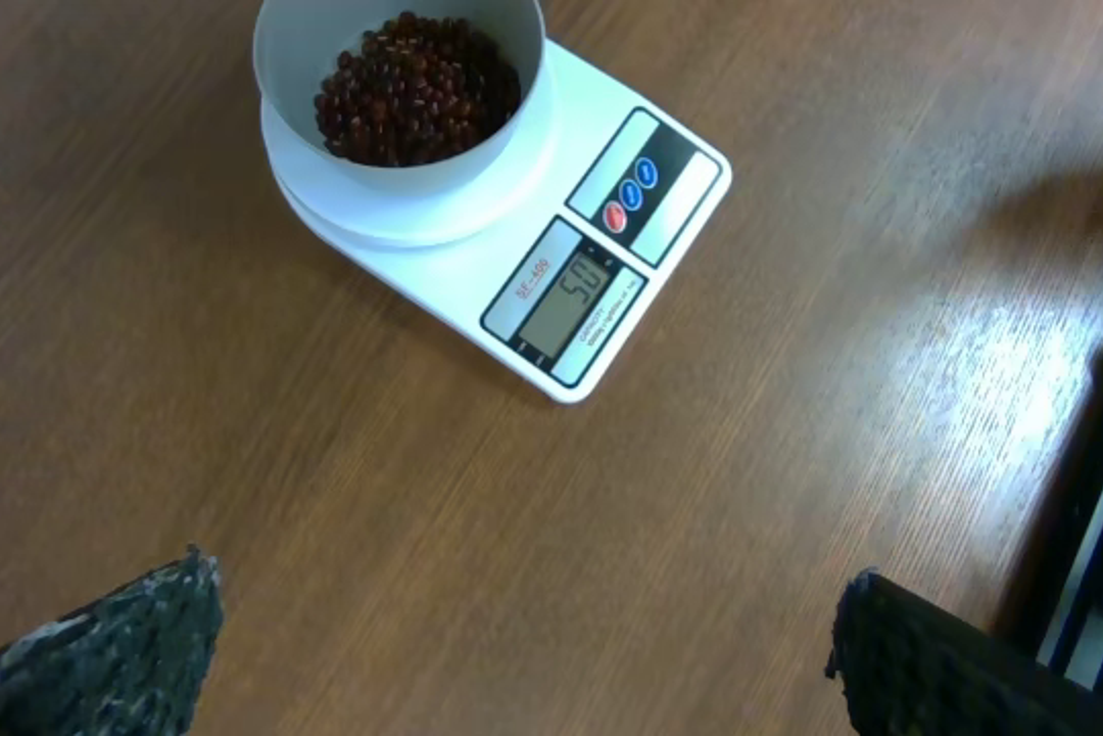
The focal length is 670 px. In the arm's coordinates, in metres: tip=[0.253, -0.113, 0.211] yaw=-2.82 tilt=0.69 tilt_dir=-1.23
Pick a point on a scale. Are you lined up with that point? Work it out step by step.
Scale: pixel (568, 93)
Spot straight below the gripper: (542, 549)
Gap right in the picture ≈ 0.012 m
Gap up in the picture ≈ 0.225 m
Picture right, in the arm's axes = (cos(yaw), sin(yaw)) = (cos(-2.82), sin(-2.82)) = (-0.949, -0.316)
Picture up, in the arm's axes = (-sin(yaw), cos(yaw)) = (0.316, -0.949)
Move = gap right × picture right + gap up × picture up = 0.012 × (-0.949, -0.316) + 0.225 × (0.316, -0.949) = (0.060, -0.217) m
Target = tip + move = (0.253, -0.113) + (0.060, -0.217) = (0.313, -0.330) m
Length of the move = √(0.060² + (-0.217)²) = 0.225 m
Lined up (within 0.02 m)? 0.225 ≥ 0.02, so no
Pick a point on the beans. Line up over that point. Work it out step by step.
Beans: pixel (417, 88)
Spot straight below the gripper: (542, 549)
Gap right in the picture ≈ -0.059 m
Gap up in the picture ≈ 0.207 m
Picture right, in the arm's axes = (cos(yaw), sin(yaw)) = (cos(-2.82), sin(-2.82)) = (-0.949, -0.316)
Picture up, in the arm's axes = (-sin(yaw), cos(yaw)) = (0.316, -0.949)
Move = gap right × picture right + gap up × picture up = -0.059 × (-0.949, -0.316) + 0.207 × (0.316, -0.949) = (0.121, -0.178) m
Target = tip + move = (0.253, -0.113) + (0.121, -0.178) = (0.374, -0.291) m
Length of the move = √(0.121² + (-0.178)²) = 0.215 m
Lined up already (within 0.02 m)? 0.215 ≥ 0.02, so no
